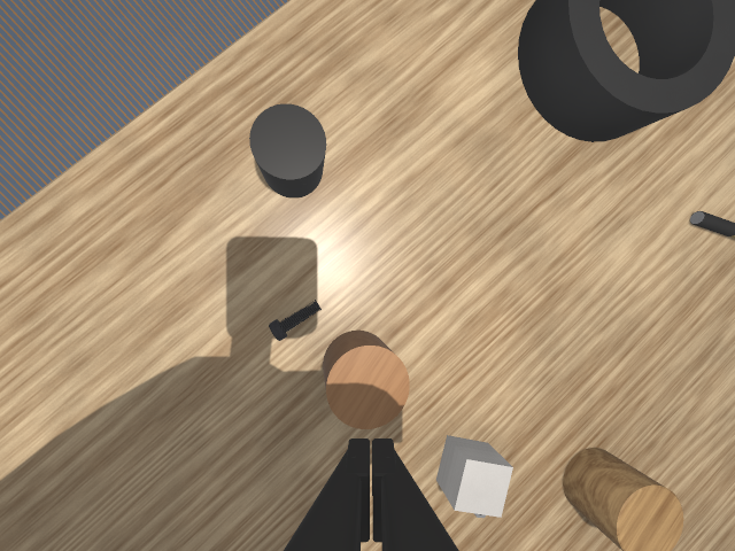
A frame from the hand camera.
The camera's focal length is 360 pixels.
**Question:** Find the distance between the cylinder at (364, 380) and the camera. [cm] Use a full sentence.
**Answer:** From the lens, the cylinder at (364, 380) is about 18.4 centimeters away.

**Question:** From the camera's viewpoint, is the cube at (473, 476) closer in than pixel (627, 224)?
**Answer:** Yes

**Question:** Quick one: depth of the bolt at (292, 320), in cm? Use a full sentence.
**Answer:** Measured from the camera, the bolt at (292, 320) is 21.3 centimeters away.

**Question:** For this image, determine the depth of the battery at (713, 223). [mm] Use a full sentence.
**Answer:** The battery at (713, 223) has a depth from the camera of 259 millimeters.

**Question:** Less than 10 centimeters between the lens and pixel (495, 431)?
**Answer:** No

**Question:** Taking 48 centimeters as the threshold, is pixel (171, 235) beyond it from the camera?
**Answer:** No

